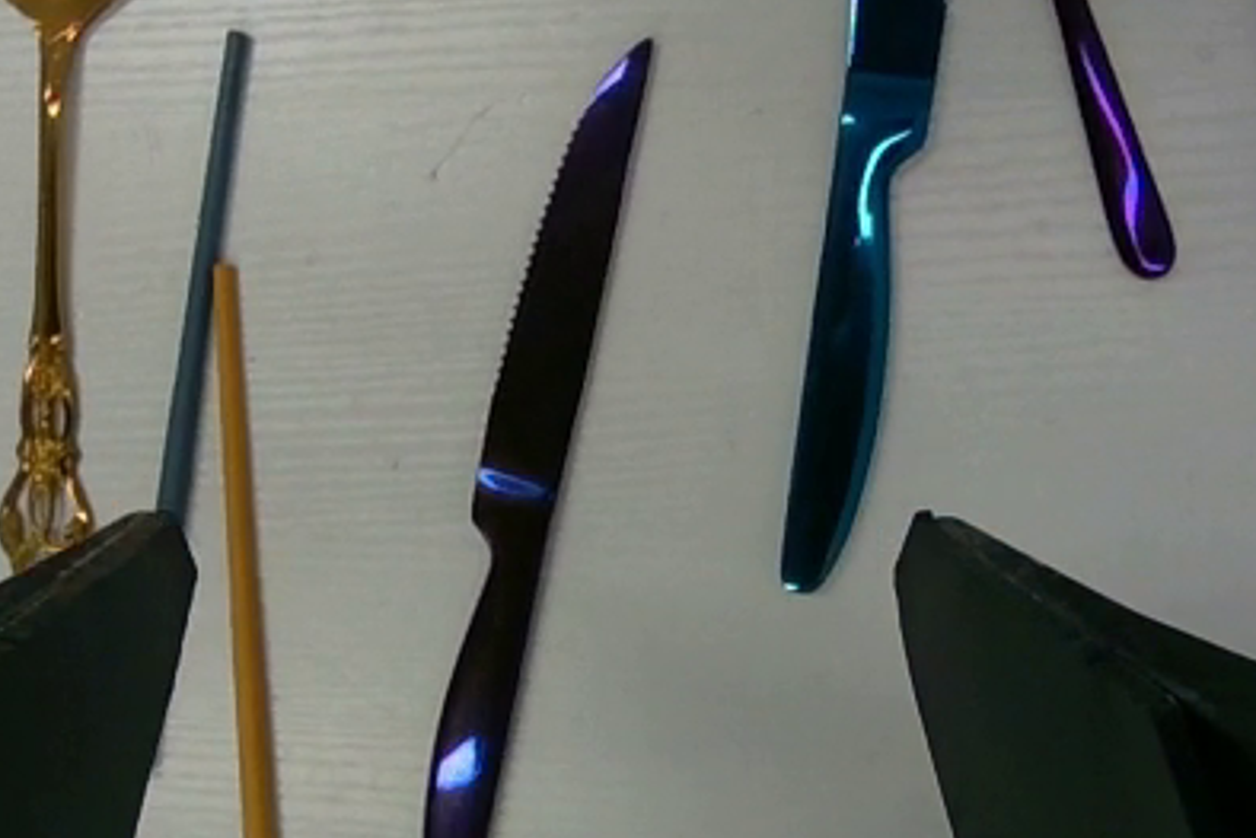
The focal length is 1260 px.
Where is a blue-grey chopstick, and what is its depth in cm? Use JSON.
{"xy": [196, 278], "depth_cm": 30.1}
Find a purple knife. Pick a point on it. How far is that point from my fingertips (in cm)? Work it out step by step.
Where the fingertips would meet: pixel (534, 543), depth ≈ 14.9 cm
Purple knife: pixel (530, 469), depth ≈ 29.1 cm
Ahead = object depth - fingertip depth = 29.1 - 14.9 = 14.2 cm
Right of the fingertips ≈ -0.1 cm
Down from the fingertips ≈ 0.3 cm
Straight-line distance = √(ahead² + right² + down²) = √(14.2² + (-0.1)² + 0.3²) = 14.2 cm
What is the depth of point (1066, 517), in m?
0.272
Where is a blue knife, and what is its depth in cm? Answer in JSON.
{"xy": [865, 246], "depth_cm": 27.3}
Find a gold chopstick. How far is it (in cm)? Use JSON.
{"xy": [250, 629], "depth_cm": 30.6}
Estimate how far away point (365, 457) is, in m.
0.300
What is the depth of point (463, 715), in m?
0.298
